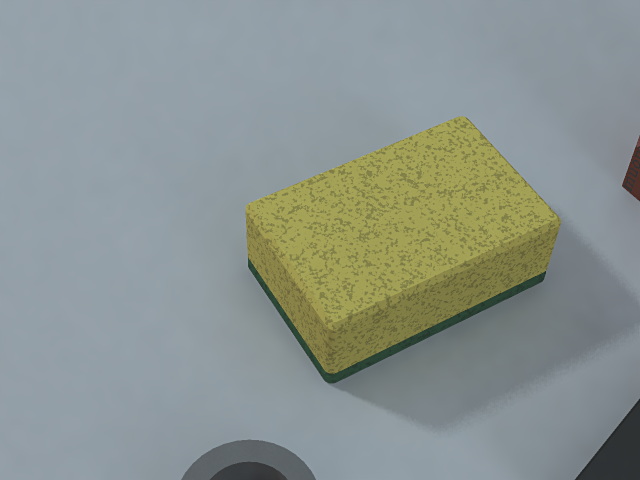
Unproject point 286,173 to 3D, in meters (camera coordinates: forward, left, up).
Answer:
(0.473, 0.015, 0.029)

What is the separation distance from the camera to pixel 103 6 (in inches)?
21.31

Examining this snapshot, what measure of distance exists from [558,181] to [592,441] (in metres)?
0.126

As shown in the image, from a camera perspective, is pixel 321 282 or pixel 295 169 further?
pixel 295 169

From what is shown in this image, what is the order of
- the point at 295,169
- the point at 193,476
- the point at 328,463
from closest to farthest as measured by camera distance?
the point at 193,476 → the point at 328,463 → the point at 295,169

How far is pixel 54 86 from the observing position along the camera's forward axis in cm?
50.4

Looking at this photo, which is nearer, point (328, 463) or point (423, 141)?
point (328, 463)

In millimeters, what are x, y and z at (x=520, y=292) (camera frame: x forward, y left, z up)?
(435, -80, -21)

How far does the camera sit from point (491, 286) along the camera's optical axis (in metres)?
0.417

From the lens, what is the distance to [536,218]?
0.410 metres

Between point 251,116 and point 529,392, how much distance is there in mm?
180

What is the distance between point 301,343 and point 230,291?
0.128 ft

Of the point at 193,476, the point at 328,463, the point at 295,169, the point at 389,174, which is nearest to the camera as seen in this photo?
the point at 193,476

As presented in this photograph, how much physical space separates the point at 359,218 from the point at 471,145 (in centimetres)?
6.0

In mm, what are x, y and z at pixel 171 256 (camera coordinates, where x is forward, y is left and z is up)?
(443, 60, -7)

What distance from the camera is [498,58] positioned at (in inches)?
20.60

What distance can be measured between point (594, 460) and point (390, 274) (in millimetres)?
95

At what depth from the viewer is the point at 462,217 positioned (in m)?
0.410

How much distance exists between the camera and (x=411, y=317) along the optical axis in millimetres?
401

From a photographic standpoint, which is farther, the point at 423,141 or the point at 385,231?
the point at 423,141

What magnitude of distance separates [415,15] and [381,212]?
168mm

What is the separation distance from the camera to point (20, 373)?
0.407 meters

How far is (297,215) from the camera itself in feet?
1.340
